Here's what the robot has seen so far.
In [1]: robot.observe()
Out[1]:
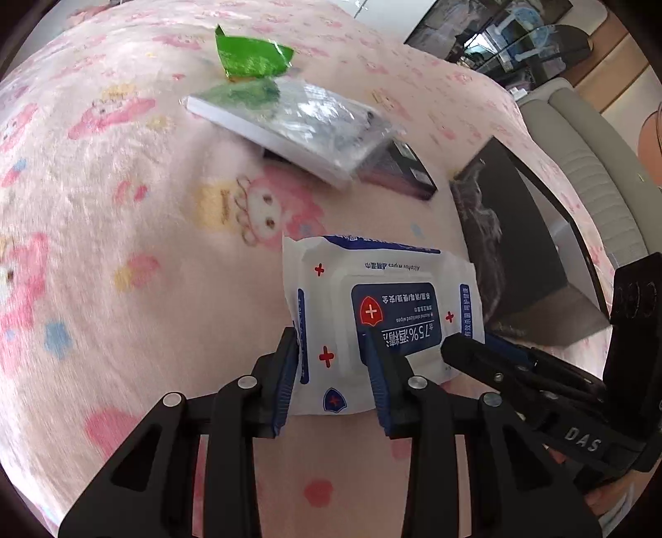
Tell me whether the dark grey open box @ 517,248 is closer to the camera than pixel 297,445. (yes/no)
No
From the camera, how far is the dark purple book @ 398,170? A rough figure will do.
Approximately 0.23 metres.
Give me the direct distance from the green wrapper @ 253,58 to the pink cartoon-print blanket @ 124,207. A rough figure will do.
My estimate is 0.22 metres.
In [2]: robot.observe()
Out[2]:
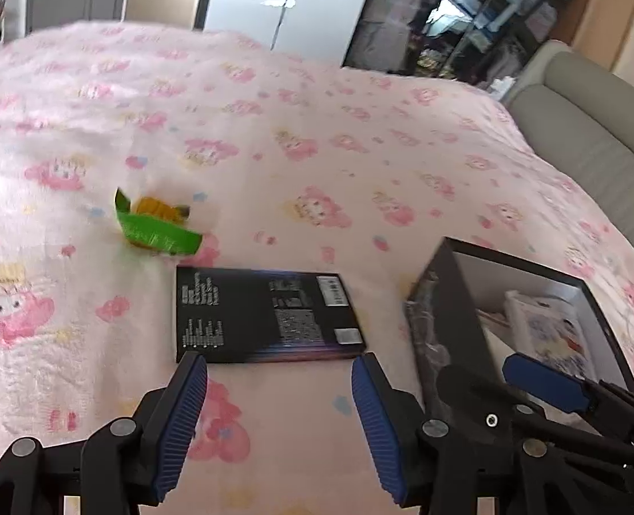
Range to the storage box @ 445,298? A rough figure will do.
Roughly 0.35 metres.
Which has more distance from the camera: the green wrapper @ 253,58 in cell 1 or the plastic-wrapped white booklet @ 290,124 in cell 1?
the green wrapper
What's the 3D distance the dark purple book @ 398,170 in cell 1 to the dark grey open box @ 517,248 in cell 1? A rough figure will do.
About 0.15 metres apart.
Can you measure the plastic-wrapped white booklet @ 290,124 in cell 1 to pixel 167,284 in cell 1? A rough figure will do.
Just about 0.15 metres.
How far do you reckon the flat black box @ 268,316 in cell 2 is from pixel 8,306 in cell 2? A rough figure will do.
Around 0.25 metres, point to point.
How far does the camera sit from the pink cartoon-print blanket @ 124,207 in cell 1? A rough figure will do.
Estimated at 0.11 metres.
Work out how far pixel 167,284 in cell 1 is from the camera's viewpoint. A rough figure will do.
Depth: 0.11 metres.
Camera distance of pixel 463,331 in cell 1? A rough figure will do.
0.15 metres or so.
